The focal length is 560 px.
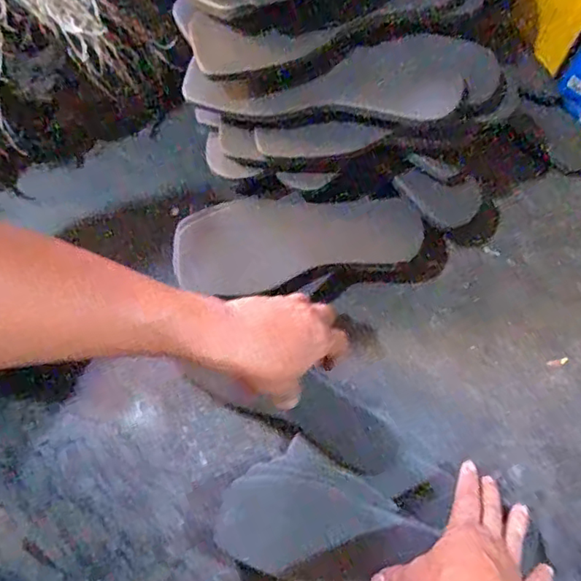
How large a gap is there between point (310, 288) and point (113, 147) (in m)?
0.28

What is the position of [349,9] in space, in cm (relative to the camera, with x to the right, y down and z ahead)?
(4.7, -22.4, 44.9)

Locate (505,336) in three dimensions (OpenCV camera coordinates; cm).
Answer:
(21.7, 4.6, 57.0)

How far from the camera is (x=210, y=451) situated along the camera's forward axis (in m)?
0.55

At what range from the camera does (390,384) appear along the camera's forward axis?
21.83 inches

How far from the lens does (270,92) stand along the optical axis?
18.72 inches

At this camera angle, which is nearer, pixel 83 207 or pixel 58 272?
pixel 58 272

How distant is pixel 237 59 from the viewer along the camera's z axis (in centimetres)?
45.5

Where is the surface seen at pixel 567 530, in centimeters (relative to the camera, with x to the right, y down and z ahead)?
(25.5, 22.1, 51.8)

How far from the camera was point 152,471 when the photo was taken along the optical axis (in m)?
0.55

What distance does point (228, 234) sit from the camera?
22.39 inches

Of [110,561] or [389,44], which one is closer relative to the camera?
[389,44]

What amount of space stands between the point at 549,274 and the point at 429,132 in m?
0.20

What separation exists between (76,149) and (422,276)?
0.40 metres

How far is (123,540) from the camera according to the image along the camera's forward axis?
0.54m

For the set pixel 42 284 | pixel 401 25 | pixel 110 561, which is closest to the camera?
pixel 42 284

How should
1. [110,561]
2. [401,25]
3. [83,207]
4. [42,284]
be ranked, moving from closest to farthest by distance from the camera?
[42,284] → [401,25] → [110,561] → [83,207]

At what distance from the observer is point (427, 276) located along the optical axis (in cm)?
57.3

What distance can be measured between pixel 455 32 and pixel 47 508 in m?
0.57

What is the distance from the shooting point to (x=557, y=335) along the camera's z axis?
567 mm

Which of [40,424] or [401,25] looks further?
[40,424]

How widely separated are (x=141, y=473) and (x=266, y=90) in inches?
14.89

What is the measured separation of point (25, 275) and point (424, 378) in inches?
15.01
